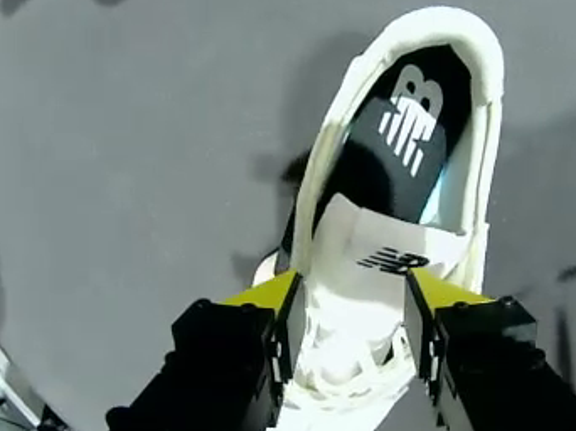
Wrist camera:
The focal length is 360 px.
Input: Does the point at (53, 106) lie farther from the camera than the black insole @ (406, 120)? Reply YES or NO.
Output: YES
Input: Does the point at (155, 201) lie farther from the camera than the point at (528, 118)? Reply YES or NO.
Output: YES
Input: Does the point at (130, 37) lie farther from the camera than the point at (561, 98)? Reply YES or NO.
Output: YES
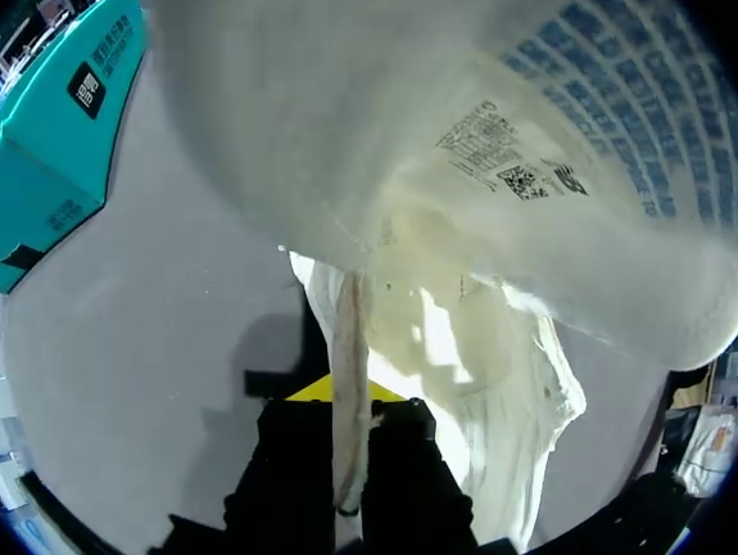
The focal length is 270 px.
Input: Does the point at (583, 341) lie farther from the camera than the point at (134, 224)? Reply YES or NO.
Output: YES
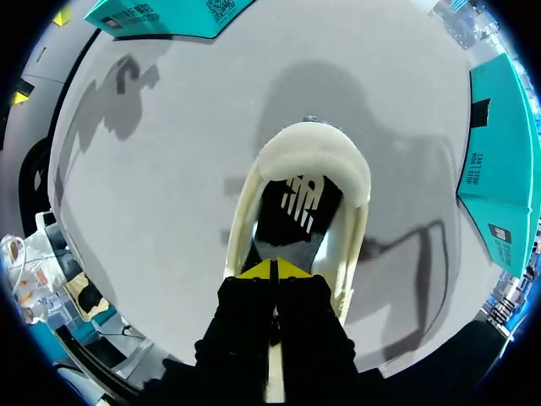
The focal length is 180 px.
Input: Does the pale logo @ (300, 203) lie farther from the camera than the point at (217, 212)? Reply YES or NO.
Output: NO
